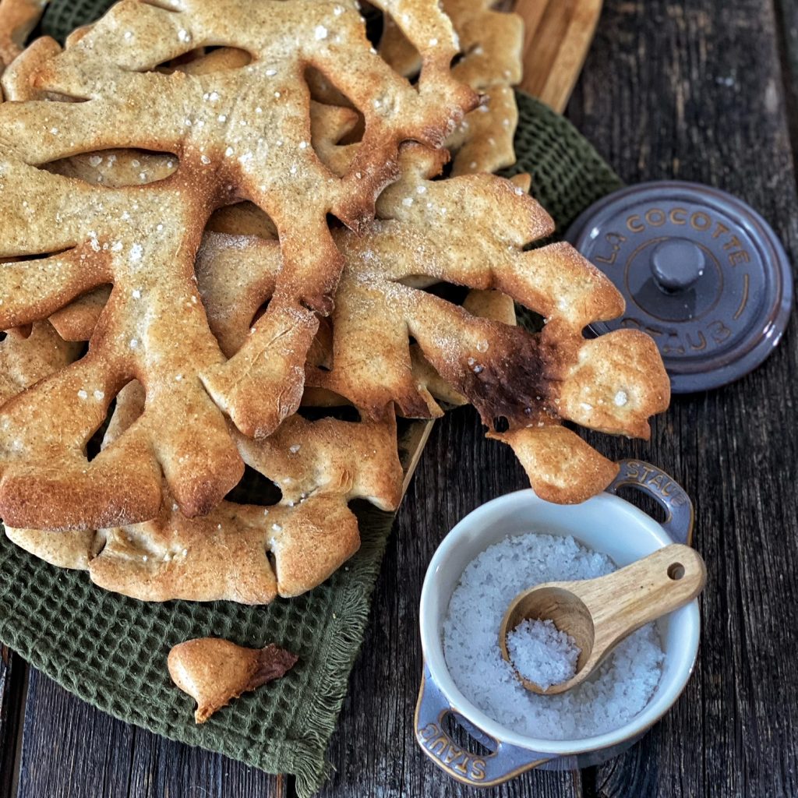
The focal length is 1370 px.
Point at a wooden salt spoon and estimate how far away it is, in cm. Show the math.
Position in the image: (607, 605)
Edge pixels: (502, 652), (704, 566)
Span in the image = √((704 − 502)² + (652 − 566)²) = 220 px
Physical span ≈ 8.2 cm
Distance from the camera = focal length × physical span ÷ span in the image = 1370 × 8.2 ÷ 220 = 51.1 cm
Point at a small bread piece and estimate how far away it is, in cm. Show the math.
Position in the image: (224, 671)
Edge pixels: (171, 677), (296, 662)
Span in the image = √((296 − 171)² + (677 − 662)²) = 126 px
Physical span ≈ 4.8 cm
Distance from the camera = focal length × physical span ÷ span in the image = 1370 × 4.8 ÷ 126 = 52.2 cm
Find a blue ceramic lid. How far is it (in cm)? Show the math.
Position in the image: (691, 276)
Edge pixels: (609, 195), (767, 354)
Span in the image = √((767 − 609)² + (354 − 195)²) = 224 px
Physical span ≈ 9.9 cm
Distance from the camera = focal length × physical span ÷ span in the image = 1370 × 9.9 ÷ 224 = 60.5 cm
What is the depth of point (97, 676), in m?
0.53
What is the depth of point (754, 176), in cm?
65.0
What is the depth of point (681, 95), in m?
0.67
